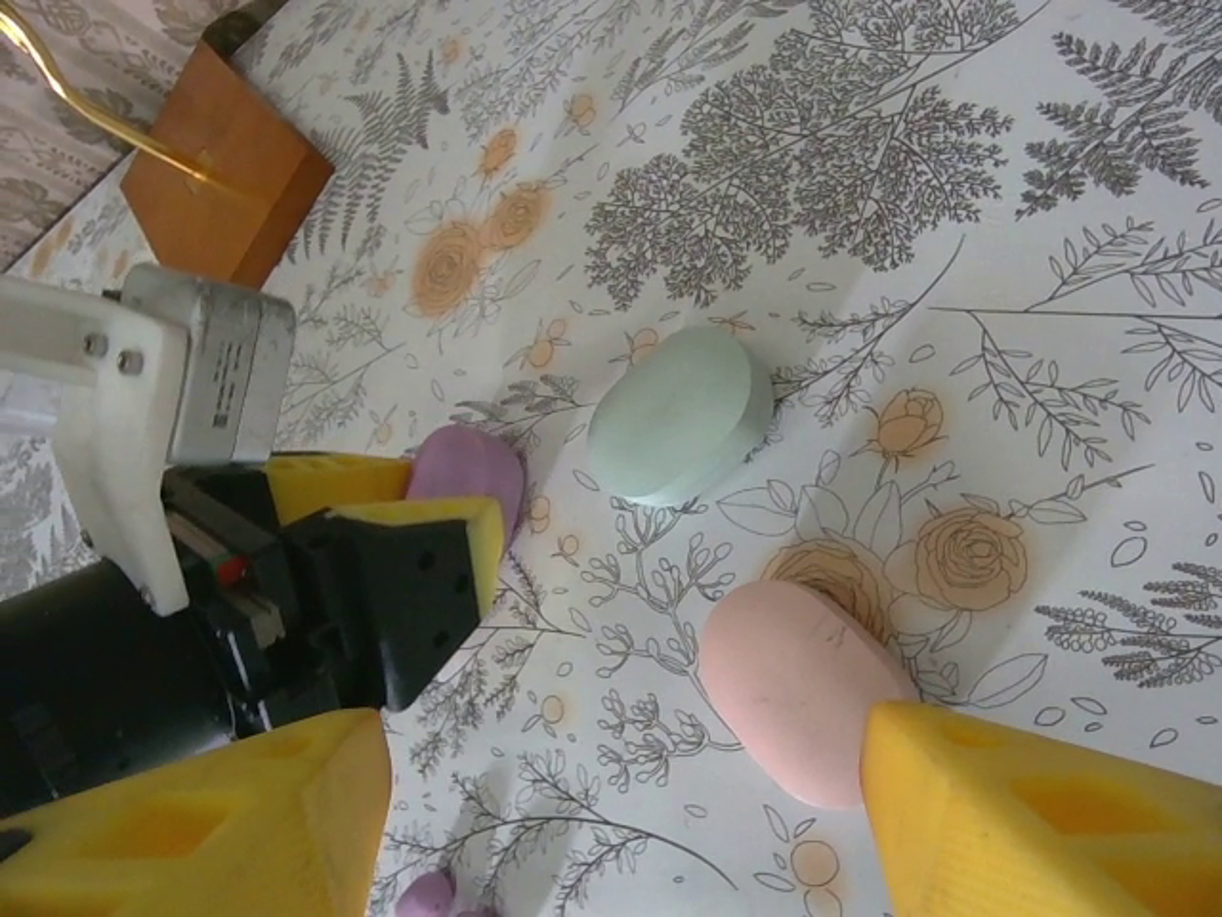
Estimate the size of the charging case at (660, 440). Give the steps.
Actual size ~ 5.7 cm
Edge pixels: (611, 490), (749, 352)
Size in the image = sqrt((749 - 611)**2 + (490 - 352)**2) = 195 px
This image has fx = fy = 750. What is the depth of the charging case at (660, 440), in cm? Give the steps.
Depth = focal length * actual size / size in the image = 750 * 5.7 / 195 = 21.9 cm
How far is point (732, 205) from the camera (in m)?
0.253
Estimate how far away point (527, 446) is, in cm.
28.1
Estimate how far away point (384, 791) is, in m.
0.094
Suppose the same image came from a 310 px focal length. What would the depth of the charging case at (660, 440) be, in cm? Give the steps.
Depth = focal length * actual size / size in the image = 310 * 5.7 / 195 = 9.1 cm
